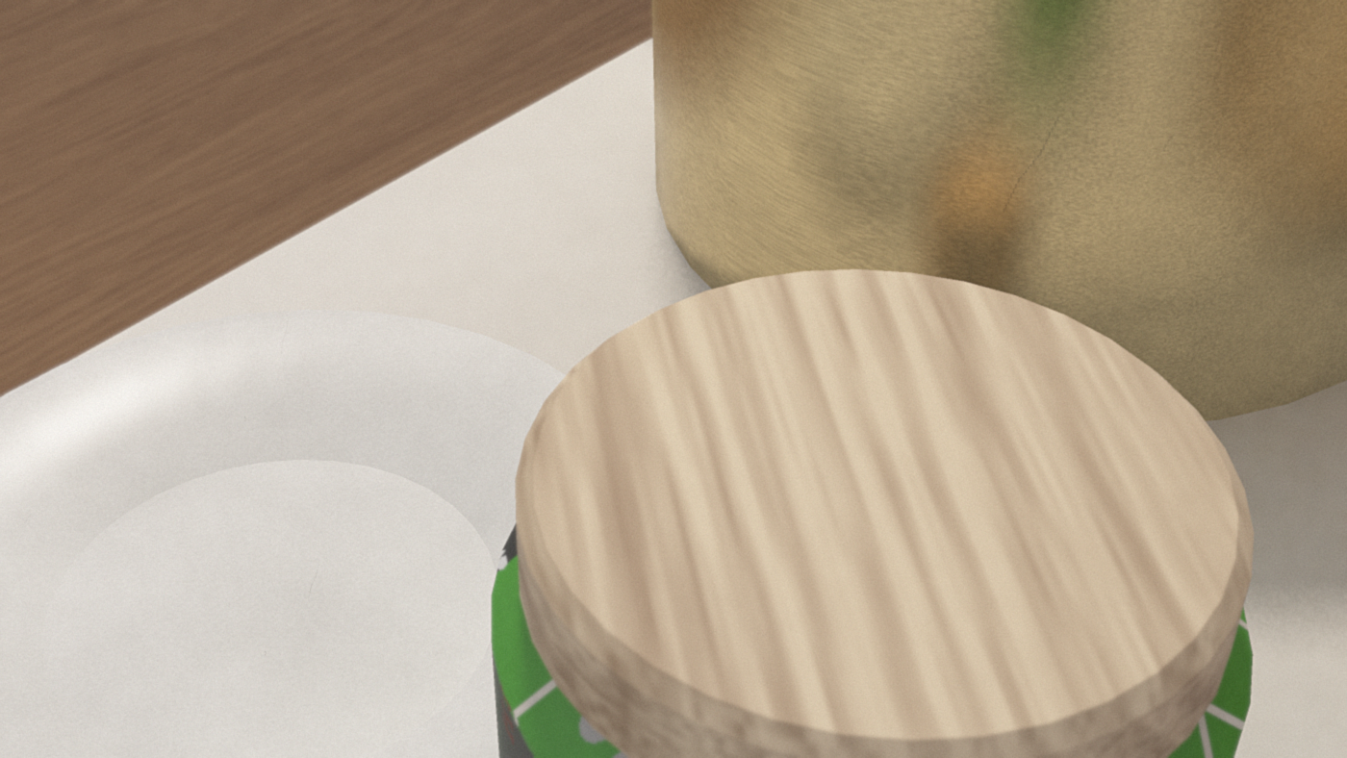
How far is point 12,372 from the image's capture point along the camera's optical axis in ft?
5.681

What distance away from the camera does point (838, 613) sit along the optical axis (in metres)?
0.189

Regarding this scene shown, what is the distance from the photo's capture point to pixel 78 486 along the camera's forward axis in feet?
1.211

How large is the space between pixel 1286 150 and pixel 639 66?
207 mm

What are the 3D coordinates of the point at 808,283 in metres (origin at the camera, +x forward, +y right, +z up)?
(0.233, 0.017, 0.012)

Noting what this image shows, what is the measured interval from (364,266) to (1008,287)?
15.3 cm

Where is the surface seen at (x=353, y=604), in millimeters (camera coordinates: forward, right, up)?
(352, -59, -42)

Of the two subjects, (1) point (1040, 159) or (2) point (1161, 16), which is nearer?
(2) point (1161, 16)

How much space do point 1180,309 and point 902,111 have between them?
0.231 feet

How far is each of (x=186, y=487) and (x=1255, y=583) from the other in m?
0.210

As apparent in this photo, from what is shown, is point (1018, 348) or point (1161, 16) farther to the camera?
point (1161, 16)

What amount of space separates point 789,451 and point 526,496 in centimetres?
2.9

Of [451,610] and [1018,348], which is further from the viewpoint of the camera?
[451,610]

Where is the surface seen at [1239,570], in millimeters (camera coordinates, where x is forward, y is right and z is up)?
(196, 58, -20)

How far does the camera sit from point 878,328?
226 millimetres

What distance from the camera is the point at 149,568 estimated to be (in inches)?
14.11

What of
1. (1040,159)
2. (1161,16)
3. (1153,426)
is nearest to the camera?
(1153,426)

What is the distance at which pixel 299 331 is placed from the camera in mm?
396

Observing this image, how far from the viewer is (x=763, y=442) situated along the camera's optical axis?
0.688 feet

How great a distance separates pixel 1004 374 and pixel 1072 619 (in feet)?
0.129

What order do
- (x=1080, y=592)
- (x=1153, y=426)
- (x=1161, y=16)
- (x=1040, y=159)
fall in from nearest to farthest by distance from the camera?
(x=1080, y=592) < (x=1153, y=426) < (x=1161, y=16) < (x=1040, y=159)

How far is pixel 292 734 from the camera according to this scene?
327mm

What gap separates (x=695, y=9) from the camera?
0.400 m
